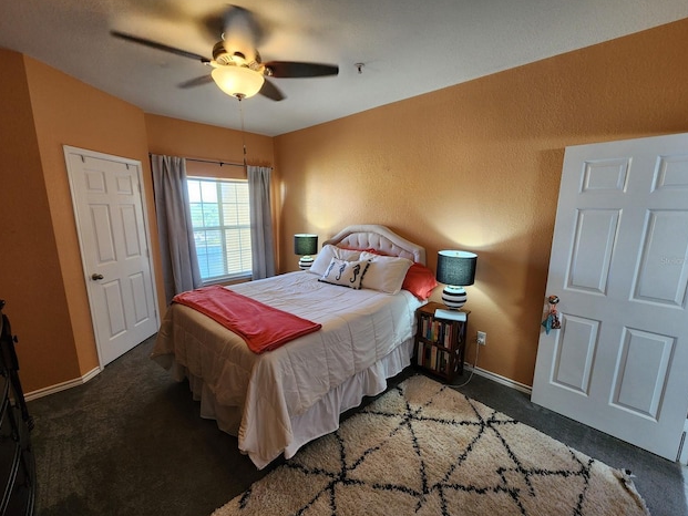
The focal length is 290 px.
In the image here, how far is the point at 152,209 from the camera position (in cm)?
350

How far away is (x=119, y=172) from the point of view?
9.81ft

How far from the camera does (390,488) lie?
1.59 metres

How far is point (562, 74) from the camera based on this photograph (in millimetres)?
2057

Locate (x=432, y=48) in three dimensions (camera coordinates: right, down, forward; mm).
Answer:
(610, -1441, 2001)

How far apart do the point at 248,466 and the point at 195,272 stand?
2.74 m

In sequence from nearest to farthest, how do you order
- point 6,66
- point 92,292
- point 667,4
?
point 667,4 → point 6,66 → point 92,292

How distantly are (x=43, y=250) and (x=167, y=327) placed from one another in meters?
1.10

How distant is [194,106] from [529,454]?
13.9 ft

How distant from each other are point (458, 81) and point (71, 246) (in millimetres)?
3589

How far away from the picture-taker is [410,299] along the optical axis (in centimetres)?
265

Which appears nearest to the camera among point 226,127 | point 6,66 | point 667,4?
point 667,4

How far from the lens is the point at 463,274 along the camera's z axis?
2372 millimetres

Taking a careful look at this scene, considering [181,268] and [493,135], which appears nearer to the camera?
[493,135]

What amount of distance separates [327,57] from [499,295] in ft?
7.67

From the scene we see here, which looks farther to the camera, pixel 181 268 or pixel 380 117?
pixel 181 268

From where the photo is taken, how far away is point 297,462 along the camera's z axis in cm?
176

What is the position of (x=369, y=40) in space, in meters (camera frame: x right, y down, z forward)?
(0.17, -1.43, 1.92)

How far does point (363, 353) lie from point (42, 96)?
3.09 meters

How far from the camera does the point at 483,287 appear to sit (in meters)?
2.59

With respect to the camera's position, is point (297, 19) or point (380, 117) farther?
point (380, 117)

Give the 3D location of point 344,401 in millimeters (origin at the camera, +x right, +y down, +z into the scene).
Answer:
(2, 1035, 2090)

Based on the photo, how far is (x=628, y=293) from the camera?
1819 millimetres
